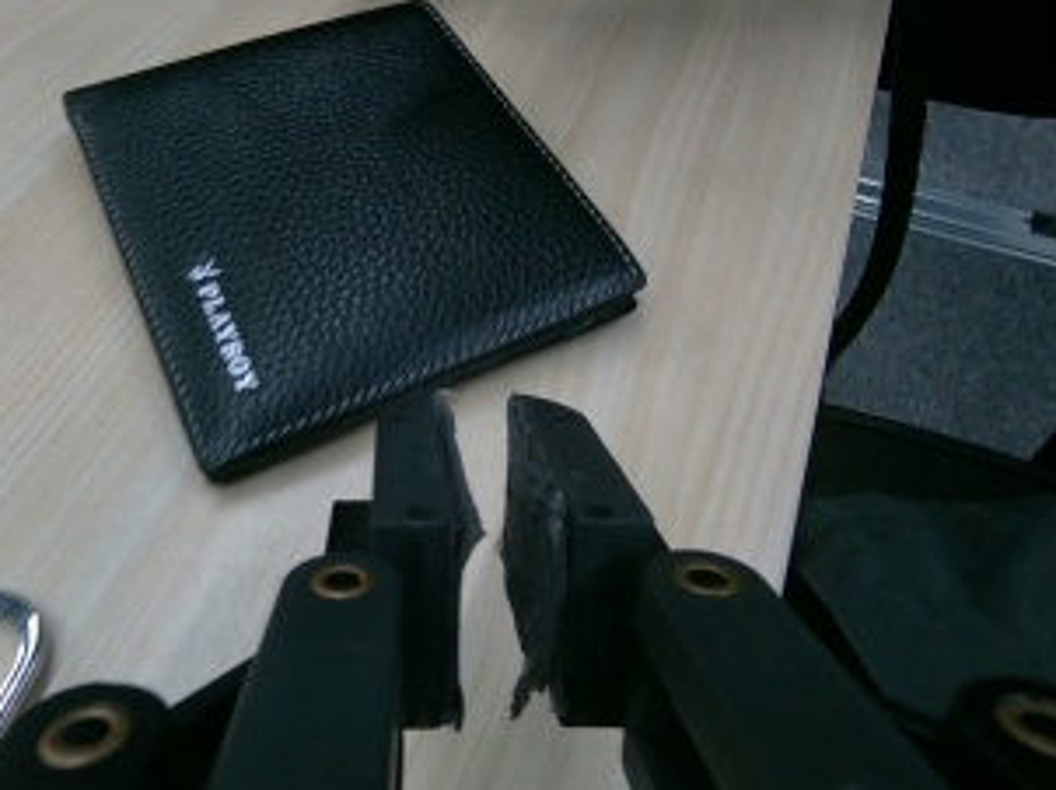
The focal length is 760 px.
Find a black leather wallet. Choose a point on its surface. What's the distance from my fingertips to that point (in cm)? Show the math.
Where the fingertips would meet: at (481, 456), depth ≈ 11.4 cm
Black leather wallet: at (368, 242), depth ≈ 16.4 cm
Forward = object depth − fingertip depth = 16.4 − 11.4 = 5.0 cm
Right of the fingertips ≈ -2.0 cm
Down from the fingertips ≈ -4.3 cm
Distance = √(forward² + right² + down²) = √(5.0² + (-2.0)² + (-4.3)²) = 6.9 cm
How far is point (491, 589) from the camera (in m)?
0.130
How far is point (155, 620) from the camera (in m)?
0.131
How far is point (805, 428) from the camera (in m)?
0.157
